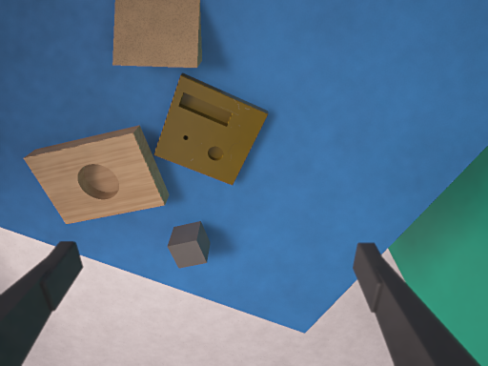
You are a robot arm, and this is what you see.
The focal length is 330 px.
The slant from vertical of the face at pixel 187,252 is 90°.
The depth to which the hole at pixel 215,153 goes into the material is 0.5 cm.
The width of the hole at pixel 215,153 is 1.4 cm.
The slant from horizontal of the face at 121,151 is 0°.
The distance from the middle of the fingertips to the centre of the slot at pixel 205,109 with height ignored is 2.6 cm.
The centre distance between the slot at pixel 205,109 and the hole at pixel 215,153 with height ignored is 4.0 cm.
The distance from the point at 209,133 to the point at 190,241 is 10.5 cm.
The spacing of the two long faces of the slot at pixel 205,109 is 1.3 cm.
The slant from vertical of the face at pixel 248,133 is 90°.
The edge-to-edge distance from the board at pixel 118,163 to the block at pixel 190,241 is 3.8 cm.
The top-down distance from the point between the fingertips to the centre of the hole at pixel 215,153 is 4.9 cm.
